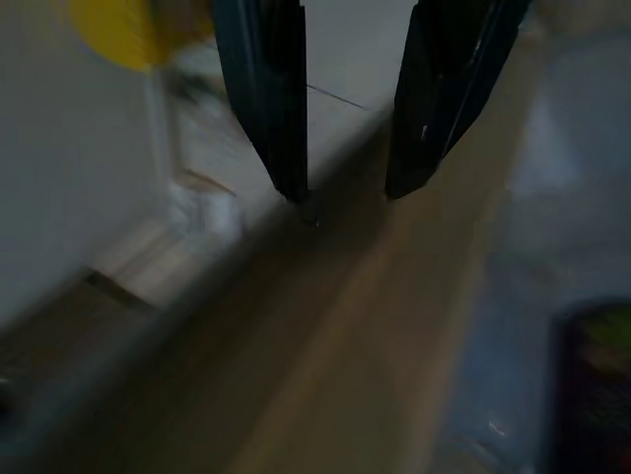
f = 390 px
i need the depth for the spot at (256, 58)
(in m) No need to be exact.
0.07
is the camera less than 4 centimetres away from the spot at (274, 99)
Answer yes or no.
no
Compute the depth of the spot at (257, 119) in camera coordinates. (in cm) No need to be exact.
8
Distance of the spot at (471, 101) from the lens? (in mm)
72
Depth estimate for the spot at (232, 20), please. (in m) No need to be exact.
0.06
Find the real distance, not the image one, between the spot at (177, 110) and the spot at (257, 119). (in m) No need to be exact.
0.86
